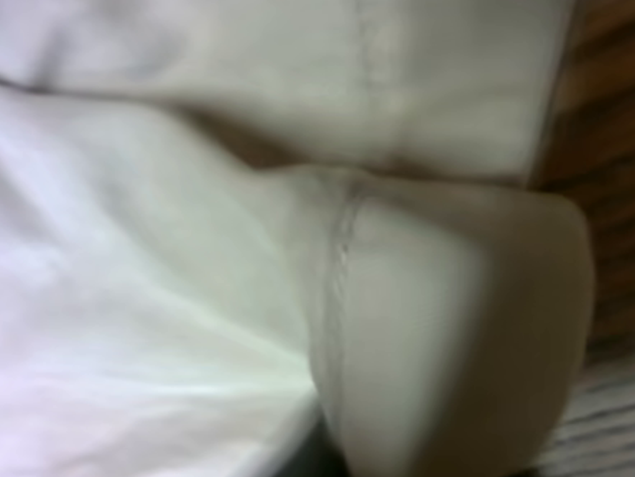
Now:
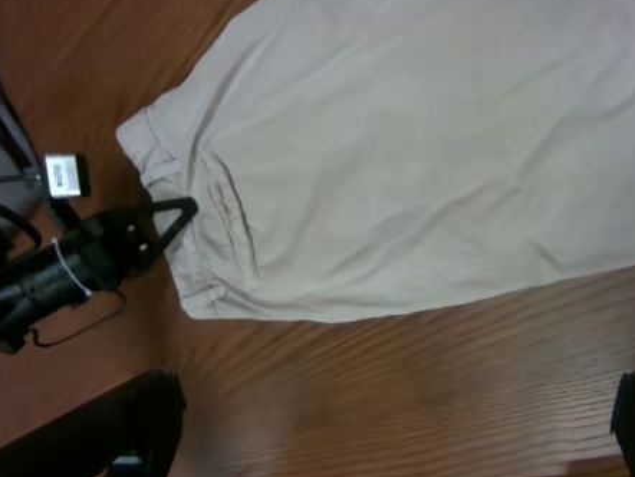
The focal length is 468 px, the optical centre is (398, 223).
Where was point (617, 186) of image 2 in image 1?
out of view
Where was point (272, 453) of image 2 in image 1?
out of view
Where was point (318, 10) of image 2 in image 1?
out of view
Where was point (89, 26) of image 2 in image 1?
out of view
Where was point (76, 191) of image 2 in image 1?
out of view
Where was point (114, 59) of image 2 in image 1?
out of view
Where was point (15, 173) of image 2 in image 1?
out of view
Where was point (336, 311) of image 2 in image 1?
out of view
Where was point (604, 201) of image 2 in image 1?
out of view
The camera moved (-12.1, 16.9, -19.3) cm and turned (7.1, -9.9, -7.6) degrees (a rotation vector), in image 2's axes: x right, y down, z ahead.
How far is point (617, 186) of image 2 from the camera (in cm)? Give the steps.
In image 1: out of view, so can't triangulate
Estimated depth ≈ 30.3 cm
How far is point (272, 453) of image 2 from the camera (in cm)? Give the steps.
In image 1: out of view, so can't triangulate
Estimated depth ≈ 51.0 cm
